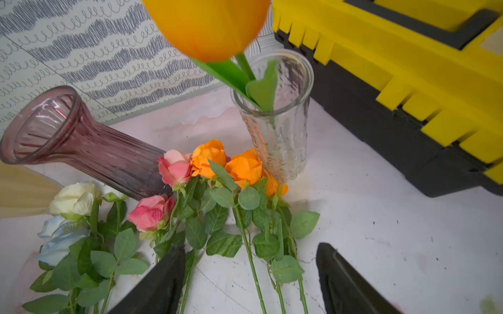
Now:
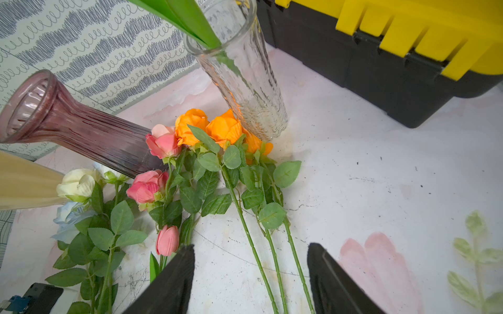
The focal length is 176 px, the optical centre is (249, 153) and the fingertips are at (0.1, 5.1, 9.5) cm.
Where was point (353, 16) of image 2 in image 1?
[398, 95]
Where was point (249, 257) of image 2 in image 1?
[255, 308]
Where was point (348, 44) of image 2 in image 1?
[382, 113]
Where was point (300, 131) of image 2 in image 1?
[317, 178]
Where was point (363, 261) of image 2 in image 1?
out of view
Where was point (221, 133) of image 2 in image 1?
[241, 173]
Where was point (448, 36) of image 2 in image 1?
[497, 144]
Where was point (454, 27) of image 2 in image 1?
out of view
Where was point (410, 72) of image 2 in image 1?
[446, 156]
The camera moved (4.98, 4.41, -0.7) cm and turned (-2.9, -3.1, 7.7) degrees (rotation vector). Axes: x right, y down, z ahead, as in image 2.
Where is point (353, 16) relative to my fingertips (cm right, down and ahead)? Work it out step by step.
In image 1: (398, 95)
Lens distortion: small
Without the rotation = (398, 95) rotated by (2.9, 3.1, -7.7) degrees = (408, 60)
Disparity in x = 408 − 353 = 55 px
Pixels from centre = 408 − 249 = 159 px
Depth = (focal length × move right − pixels from centre × move ahead) ÷ disparity = (176 × 4.98 − 159 × (-0.7)) ÷ 55 = (876.48 − (-111.3)) ÷ 55 = 987.78 ÷ 55 = 18.0 cm
Right of the camera ≈ 10.8 cm
Down from the camera ≈ -13.1 cm
From the fingertips = (right, down, depth) − fingertips = (10.8, -13.1, 18.0) − (0.1, 5.1, 9.5) = (10.7, -18.2, 8.5) cm
Would the fingertips close on that exact spot? no
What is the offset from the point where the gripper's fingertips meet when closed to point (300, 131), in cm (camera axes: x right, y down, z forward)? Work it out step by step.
In image 1: (317, 178)
Lens distortion: small
Without the rotation = (317, 178) rotated by (2.9, 3.1, -7.7) degrees = (330, 159)
Disparity in x = 330 − 300 = 30 px
Pixels from centre = 330 − 249 = 81 px
Depth = (focal length × move right − pixels from centre × move ahead) ÷ disparity = (176 × 4.98 − 81 × (-0.7)) ÷ 30 = (876.48 − (-56.7)) ÷ 30 = 933.18 ÷ 30 = 31.1 cm
Right of the camera ≈ 9.1 cm
Down from the camera ≈ -3.6 cm
From the fingertips = (right, down, depth) − fingertips = (9.1, -3.6, 31.1) − (0.1, 5.1, 9.5) = (9.0, -8.7, 21.6) cm
Would the fingertips close on that exact spot? no
